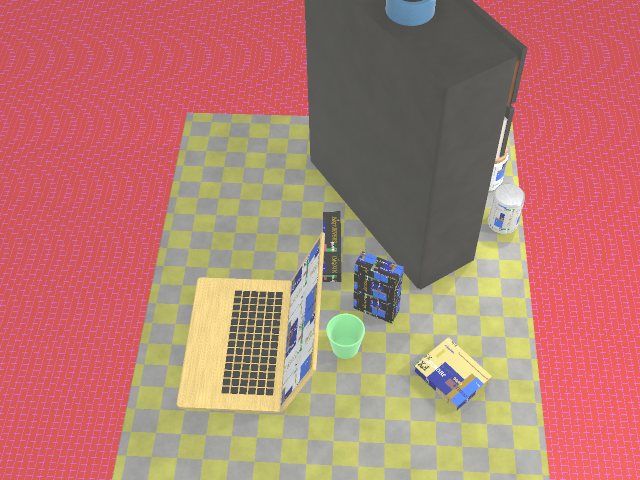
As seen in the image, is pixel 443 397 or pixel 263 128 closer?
pixel 443 397

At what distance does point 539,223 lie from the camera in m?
3.277

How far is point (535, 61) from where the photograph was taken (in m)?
3.808

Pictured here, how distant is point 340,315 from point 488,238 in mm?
454

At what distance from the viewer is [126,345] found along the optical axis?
299.2cm

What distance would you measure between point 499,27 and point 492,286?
646 millimetres

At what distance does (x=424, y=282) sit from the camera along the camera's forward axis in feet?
6.649

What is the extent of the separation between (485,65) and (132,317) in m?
1.862

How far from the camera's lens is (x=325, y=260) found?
205.2 centimetres

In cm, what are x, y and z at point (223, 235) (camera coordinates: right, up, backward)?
(-23.6, 1.1, -214.7)

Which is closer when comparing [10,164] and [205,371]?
[205,371]

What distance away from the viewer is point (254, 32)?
395.2 centimetres

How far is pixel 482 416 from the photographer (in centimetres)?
184.9

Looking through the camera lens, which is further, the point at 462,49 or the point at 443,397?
the point at 443,397

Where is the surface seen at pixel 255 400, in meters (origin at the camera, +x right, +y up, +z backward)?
(-0.137, -0.341, -1.867)

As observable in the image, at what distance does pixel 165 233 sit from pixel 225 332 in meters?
0.335

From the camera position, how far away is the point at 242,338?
195.7cm

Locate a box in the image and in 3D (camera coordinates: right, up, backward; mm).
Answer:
(452, 373), at (285, -287, -1885)
